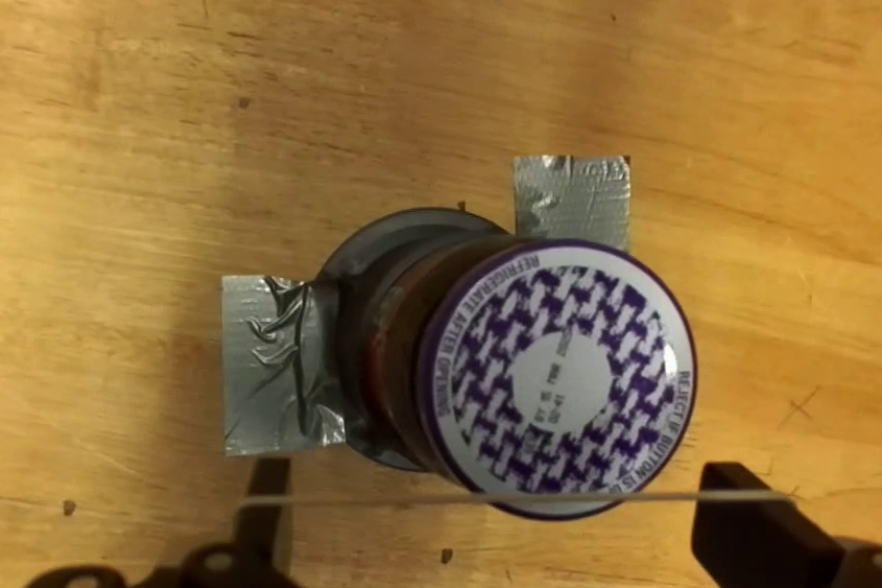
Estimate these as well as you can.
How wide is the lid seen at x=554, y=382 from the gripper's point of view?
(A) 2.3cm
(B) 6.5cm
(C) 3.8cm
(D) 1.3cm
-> (B)
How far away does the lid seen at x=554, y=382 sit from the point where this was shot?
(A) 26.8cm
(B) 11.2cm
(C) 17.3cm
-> (C)
